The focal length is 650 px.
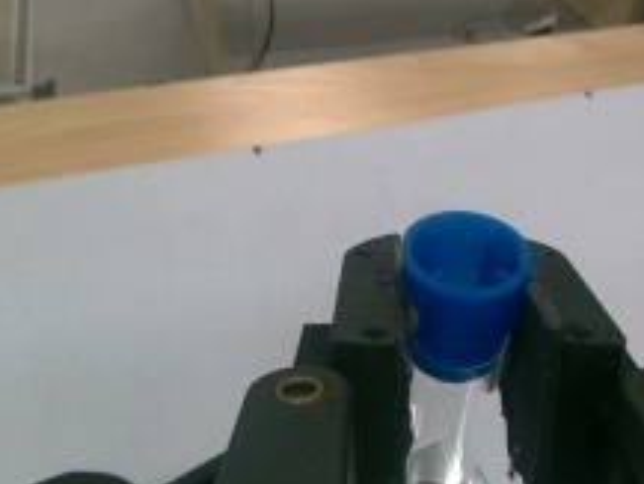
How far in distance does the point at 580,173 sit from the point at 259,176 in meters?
0.162

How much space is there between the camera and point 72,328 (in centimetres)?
24.7

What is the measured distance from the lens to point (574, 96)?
14.72 inches

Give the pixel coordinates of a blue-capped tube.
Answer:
[464, 292]

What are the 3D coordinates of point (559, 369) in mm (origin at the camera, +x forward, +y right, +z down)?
(77, 29, 16)

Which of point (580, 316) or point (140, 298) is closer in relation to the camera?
point (580, 316)

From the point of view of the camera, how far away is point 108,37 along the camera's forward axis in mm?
1817

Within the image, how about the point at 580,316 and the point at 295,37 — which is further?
the point at 295,37

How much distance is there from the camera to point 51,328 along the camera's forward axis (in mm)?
247

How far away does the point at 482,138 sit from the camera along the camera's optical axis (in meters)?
0.341

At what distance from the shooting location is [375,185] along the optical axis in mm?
311

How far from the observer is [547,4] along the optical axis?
197.6cm

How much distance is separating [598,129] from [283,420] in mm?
335

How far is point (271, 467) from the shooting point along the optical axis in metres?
0.061

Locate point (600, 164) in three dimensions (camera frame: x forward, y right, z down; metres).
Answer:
(0.328, 0.147, -0.041)

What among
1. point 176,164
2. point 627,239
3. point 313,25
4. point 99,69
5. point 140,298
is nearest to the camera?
point 140,298

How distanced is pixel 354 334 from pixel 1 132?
34.8cm

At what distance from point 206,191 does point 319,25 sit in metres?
1.615
